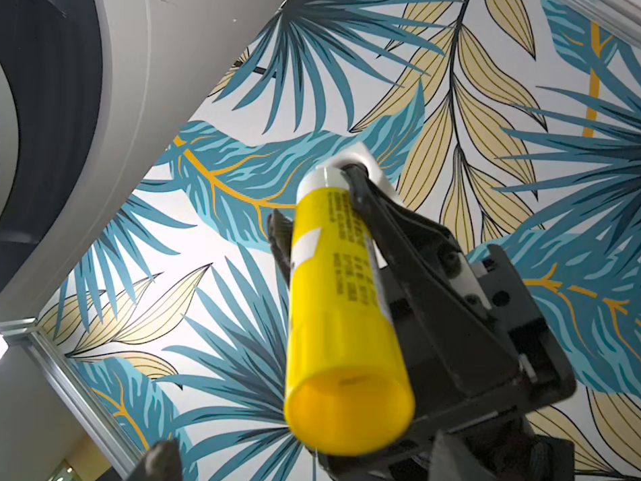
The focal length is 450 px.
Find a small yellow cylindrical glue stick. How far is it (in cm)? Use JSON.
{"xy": [351, 403], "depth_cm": 9.3}
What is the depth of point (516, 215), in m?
0.699
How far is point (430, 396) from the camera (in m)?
0.159
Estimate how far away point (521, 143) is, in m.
0.711
